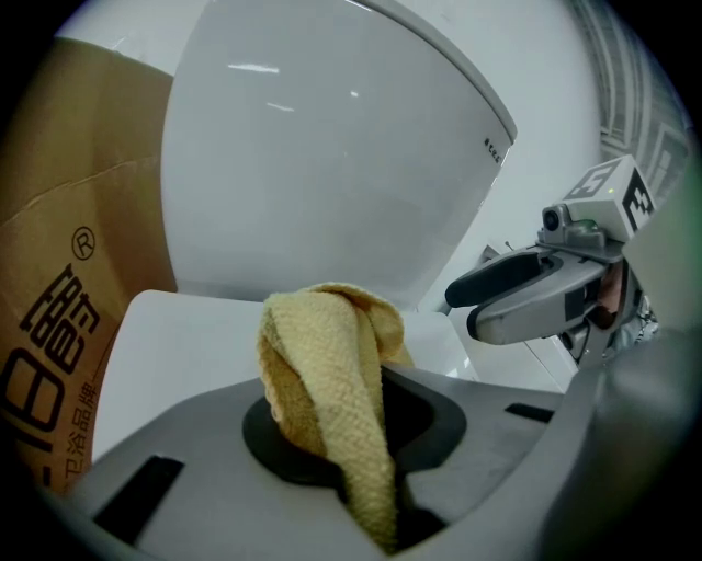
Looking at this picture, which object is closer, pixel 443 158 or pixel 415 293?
pixel 443 158

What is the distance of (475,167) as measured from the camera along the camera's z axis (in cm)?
14.1

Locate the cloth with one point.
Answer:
(328, 373)

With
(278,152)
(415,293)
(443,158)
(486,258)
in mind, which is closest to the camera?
(278,152)

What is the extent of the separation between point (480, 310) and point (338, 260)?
0.437 ft

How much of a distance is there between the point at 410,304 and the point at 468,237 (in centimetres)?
46.2

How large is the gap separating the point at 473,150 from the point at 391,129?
0.340 ft

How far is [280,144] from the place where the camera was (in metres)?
0.10

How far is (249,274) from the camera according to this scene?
0.500 feet

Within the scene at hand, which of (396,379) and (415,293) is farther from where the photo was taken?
(415,293)

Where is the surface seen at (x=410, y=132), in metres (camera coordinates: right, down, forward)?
(0.051, -0.128, 0.110)

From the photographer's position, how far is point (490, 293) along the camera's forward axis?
0.446 feet

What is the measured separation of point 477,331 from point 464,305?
63mm

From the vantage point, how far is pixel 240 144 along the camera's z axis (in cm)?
8.7

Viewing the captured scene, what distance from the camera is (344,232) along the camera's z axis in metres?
0.16

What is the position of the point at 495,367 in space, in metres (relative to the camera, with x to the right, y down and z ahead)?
(0.519, 0.316, 0.444)

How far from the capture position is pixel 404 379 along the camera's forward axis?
7.5cm

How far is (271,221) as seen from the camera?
0.427 feet
